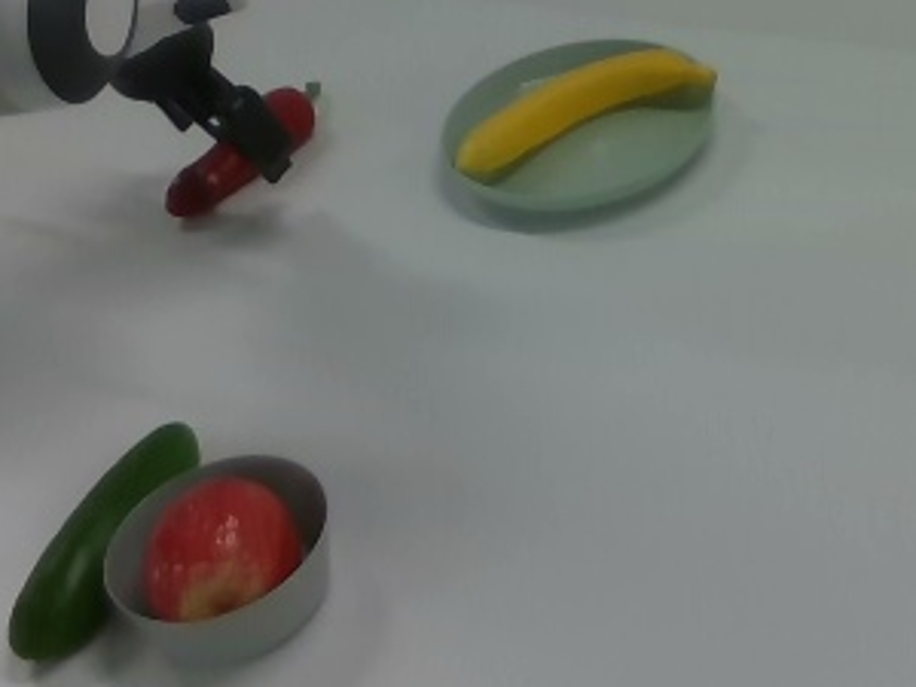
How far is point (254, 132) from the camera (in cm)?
122.2
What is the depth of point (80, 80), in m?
1.030
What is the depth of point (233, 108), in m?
1.204
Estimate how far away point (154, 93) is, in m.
1.196
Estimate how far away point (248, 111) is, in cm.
121.2
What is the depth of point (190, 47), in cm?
119.2
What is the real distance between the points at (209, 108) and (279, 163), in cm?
7.5
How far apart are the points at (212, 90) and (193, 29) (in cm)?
4.9
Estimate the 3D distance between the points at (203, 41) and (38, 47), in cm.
20.3
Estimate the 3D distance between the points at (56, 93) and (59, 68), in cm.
1.6
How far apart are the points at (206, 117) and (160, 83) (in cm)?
5.5
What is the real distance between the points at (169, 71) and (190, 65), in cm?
1.5
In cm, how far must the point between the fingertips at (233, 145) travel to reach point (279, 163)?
6.0
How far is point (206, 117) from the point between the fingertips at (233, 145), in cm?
8.3
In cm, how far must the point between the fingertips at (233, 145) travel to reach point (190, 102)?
9.2
